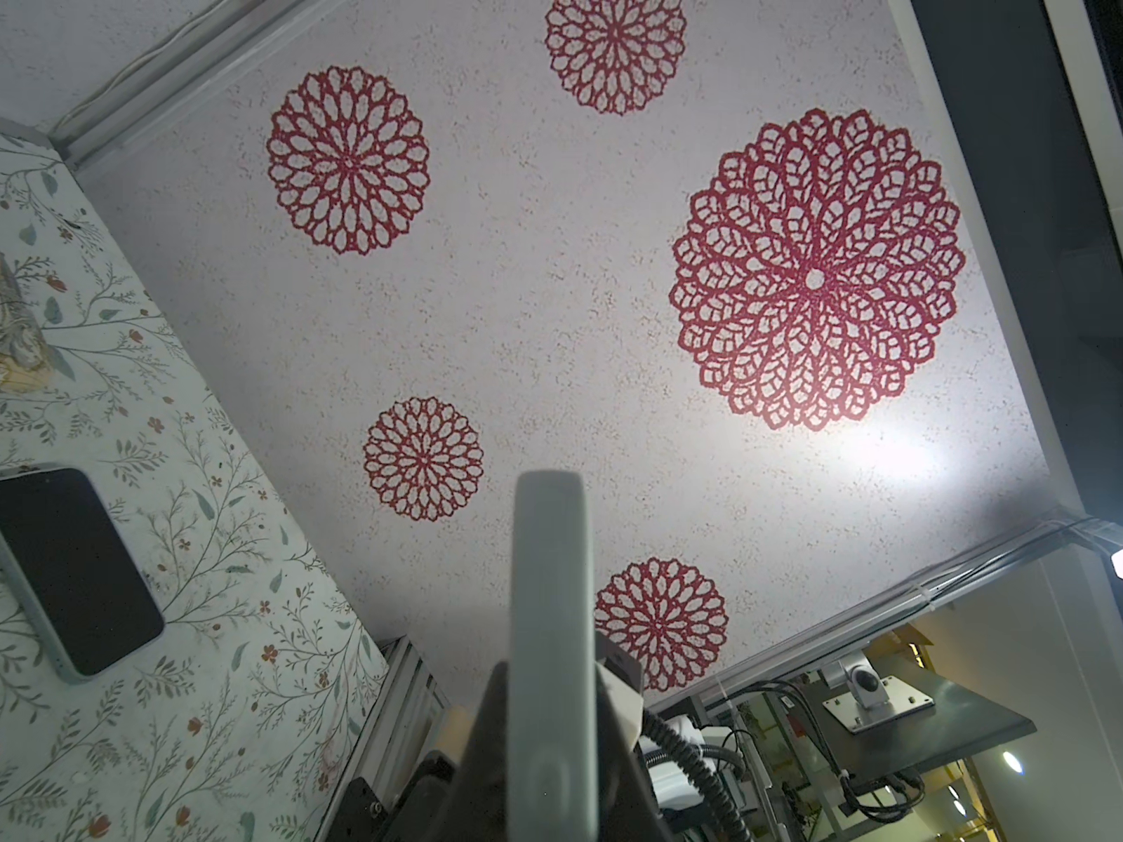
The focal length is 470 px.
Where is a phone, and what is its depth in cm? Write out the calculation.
Location: (38, 513)
Edge pixels: (17, 473), (119, 660)
Apparent span = sqrt((119 - 17)^2 + (660 - 473)^2) = 213 px
Physical span: about 14.9 cm
Distance from the camera = focal length * physical span / apparent span = 470 * 14.9 / 213 = 32.9 cm
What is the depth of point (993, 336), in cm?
66.3
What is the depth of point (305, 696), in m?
0.500
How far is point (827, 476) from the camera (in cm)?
69.2
